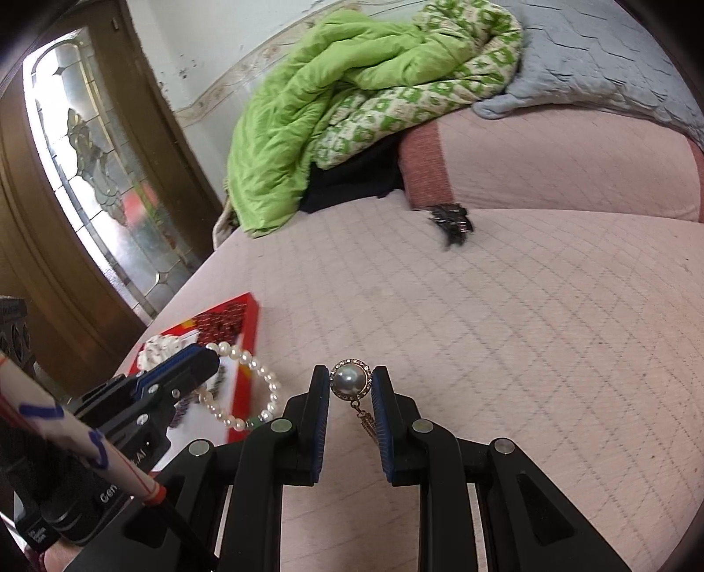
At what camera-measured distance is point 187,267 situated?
37.70 inches

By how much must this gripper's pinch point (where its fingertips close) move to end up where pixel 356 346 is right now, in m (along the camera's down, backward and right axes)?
(0.008, -0.154, 0.008)

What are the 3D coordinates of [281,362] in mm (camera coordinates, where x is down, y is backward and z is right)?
(67, -300, -76)

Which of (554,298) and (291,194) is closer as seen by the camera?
(554,298)

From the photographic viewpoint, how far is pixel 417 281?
0.326 meters

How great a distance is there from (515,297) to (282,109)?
606 mm

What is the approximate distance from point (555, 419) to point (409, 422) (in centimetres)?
16.4

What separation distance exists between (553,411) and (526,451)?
40 mm

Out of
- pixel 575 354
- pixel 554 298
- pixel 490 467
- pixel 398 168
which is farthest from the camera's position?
pixel 398 168

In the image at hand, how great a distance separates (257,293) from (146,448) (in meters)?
0.378

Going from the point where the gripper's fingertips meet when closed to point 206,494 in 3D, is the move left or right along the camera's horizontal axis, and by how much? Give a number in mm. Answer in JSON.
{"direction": "left", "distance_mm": 40}

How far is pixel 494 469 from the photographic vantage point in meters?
0.058

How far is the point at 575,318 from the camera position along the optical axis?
20.0cm

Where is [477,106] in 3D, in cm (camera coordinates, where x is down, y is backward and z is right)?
(-35.7, -35.1, 23.4)

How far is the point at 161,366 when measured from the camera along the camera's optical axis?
136 millimetres

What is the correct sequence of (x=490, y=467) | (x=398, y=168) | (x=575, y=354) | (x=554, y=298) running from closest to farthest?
(x=490, y=467) → (x=575, y=354) → (x=554, y=298) → (x=398, y=168)

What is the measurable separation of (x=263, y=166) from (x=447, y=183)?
1.301 feet

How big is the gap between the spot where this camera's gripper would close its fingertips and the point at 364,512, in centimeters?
11.9

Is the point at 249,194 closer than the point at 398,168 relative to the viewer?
No

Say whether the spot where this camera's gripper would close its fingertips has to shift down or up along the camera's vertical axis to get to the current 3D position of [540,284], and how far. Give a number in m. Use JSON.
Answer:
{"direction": "up", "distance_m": 0.058}

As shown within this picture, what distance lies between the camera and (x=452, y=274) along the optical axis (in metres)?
0.312

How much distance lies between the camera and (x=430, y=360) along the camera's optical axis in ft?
0.781

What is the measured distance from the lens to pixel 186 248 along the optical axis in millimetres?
944

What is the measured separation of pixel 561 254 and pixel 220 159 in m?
1.236

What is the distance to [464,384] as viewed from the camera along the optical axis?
0.680 ft

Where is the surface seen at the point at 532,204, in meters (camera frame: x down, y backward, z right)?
(-0.179, -0.382, 0.334)

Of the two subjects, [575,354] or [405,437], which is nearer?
[405,437]
